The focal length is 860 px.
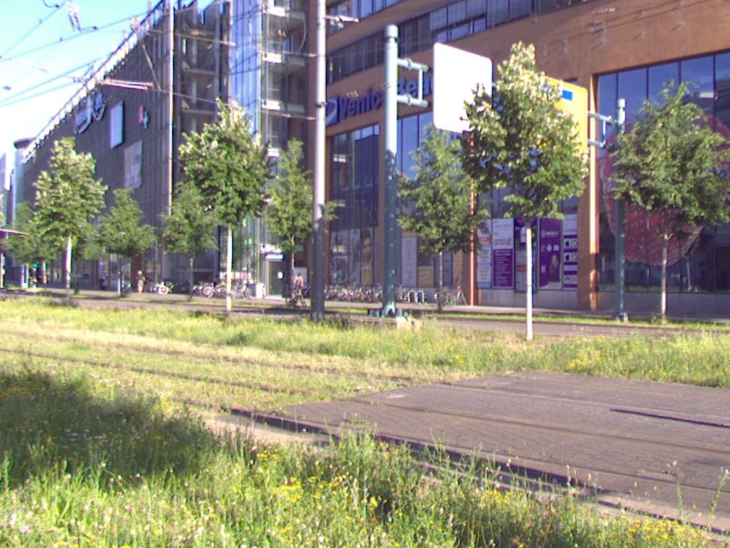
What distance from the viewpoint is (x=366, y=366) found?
1519 centimetres

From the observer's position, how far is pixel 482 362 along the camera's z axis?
51.5 feet

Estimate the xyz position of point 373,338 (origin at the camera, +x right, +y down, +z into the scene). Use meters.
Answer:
(0.21, 1.32, 18.16)

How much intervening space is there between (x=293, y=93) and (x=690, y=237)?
39239 millimetres

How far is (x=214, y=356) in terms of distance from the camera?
17561 mm

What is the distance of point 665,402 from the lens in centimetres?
1084

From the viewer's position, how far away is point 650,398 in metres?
11.1

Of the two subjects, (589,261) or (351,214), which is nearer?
(589,261)

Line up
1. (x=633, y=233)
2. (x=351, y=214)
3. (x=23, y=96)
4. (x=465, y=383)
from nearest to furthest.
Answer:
(x=465, y=383), (x=23, y=96), (x=633, y=233), (x=351, y=214)

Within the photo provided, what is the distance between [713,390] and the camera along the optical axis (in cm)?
1194

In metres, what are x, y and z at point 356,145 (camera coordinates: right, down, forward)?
(-0.46, -8.45, 58.12)

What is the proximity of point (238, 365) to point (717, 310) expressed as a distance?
78.9 feet

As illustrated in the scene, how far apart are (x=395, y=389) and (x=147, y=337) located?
38.2 feet

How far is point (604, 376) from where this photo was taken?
1339 cm

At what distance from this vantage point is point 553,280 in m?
39.7

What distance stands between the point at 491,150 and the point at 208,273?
54.3 metres

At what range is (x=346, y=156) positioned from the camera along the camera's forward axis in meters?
57.7

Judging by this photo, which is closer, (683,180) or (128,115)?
(683,180)

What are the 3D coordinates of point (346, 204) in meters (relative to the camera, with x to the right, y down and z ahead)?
(-1.07, -4.31, 54.71)

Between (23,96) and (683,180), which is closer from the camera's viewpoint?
(23,96)

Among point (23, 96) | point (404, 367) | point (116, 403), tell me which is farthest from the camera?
point (23, 96)

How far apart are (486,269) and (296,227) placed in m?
9.75

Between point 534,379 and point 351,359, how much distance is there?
476cm
